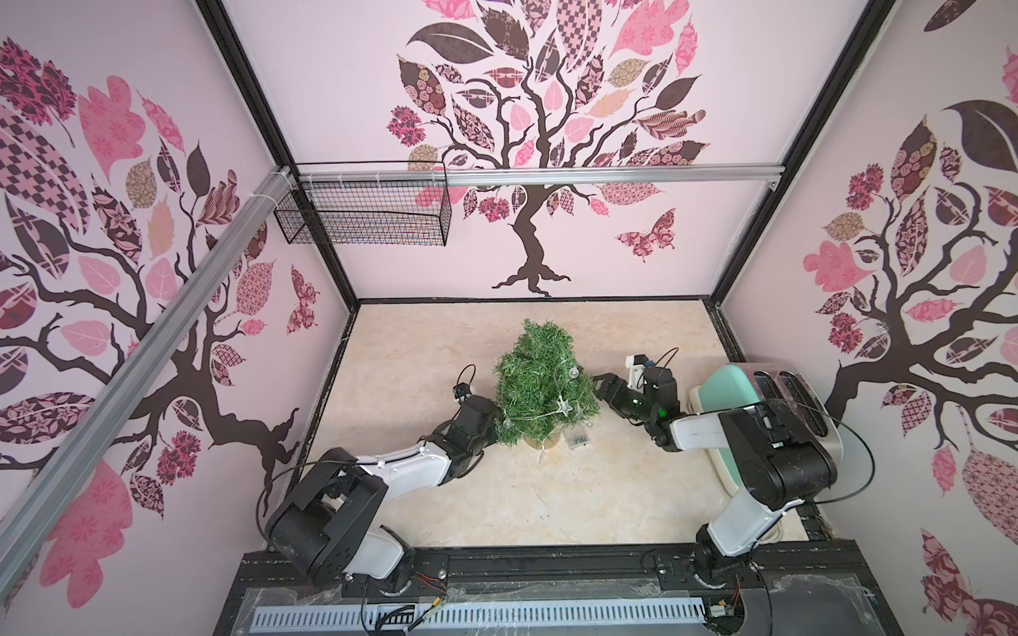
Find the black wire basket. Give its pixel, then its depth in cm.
(418, 213), 81.7 cm
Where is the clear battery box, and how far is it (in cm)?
(578, 438), 93.0 cm
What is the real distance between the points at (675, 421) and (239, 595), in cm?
88.9
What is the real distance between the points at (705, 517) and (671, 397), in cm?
28.8
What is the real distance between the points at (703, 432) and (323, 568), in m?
0.569
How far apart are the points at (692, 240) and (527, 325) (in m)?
0.756
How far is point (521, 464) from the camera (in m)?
0.899
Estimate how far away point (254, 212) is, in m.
0.775
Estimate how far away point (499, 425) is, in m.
0.754
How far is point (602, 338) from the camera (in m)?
1.145
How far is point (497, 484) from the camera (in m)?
0.870
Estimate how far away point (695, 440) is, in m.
0.662
